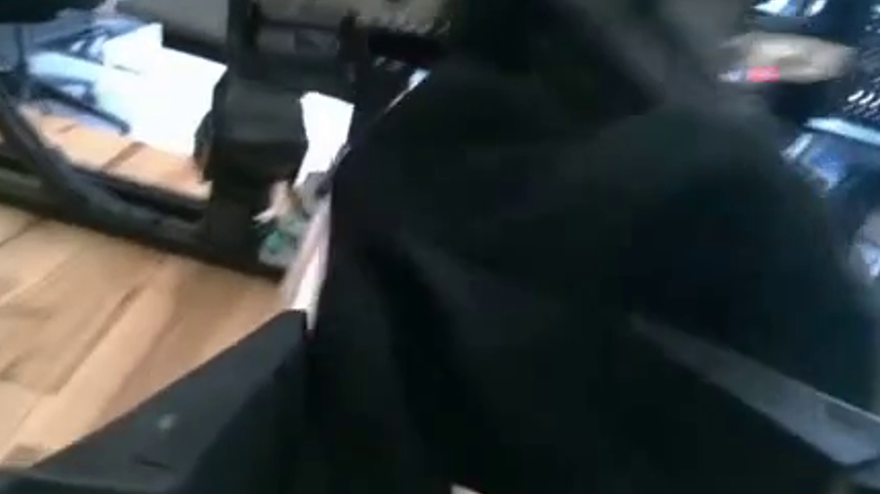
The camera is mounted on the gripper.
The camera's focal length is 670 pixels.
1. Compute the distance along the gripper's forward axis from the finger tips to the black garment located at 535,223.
about 0.007 meters
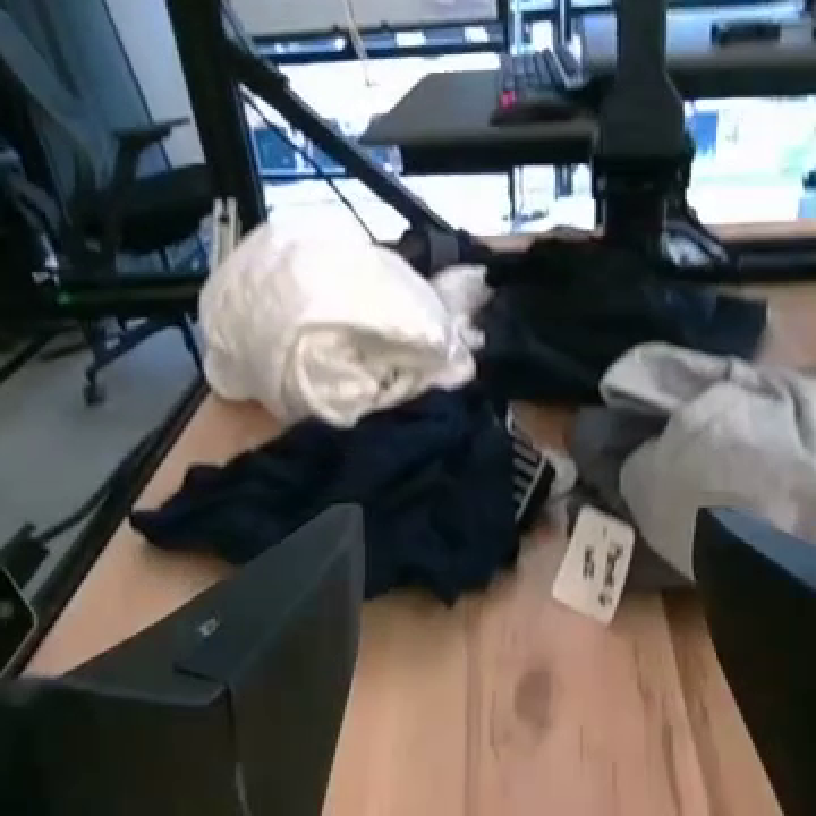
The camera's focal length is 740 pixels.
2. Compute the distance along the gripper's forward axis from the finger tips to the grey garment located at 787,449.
about 0.178 meters
